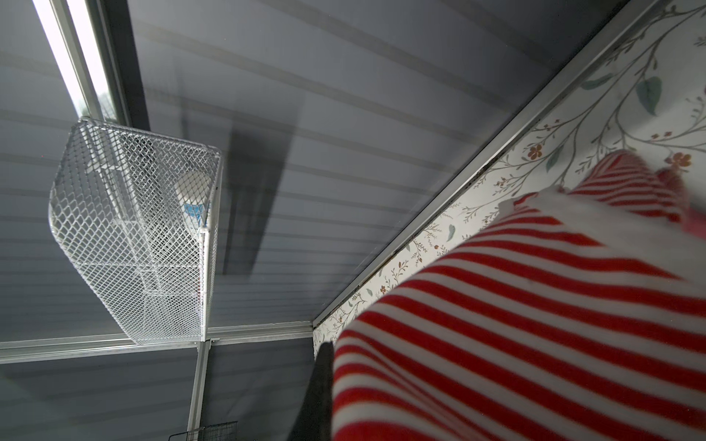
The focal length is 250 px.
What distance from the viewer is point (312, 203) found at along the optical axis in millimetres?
416

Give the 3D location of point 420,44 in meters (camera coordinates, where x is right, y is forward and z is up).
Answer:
(0.078, 0.248, 0.160)

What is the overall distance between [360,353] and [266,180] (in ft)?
1.036

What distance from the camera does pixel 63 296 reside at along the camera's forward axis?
1.668ft

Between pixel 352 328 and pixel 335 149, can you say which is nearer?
pixel 352 328

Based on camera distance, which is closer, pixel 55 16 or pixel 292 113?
pixel 55 16

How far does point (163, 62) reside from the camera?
0.740 ft

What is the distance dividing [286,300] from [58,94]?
63.8cm

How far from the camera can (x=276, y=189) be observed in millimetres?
375

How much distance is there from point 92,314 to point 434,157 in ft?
2.749

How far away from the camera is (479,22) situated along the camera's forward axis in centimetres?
24.1

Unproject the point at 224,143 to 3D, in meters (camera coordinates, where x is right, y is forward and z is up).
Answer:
(-0.143, 0.301, 0.083)

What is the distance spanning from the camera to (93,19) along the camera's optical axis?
0.179 m

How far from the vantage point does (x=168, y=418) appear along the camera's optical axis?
699 millimetres

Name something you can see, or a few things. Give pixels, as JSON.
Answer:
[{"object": "white mesh basket", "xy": [133, 229]}]

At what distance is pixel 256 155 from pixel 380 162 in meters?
0.174

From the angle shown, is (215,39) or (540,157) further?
(540,157)

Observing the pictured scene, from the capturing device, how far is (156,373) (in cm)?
73.9
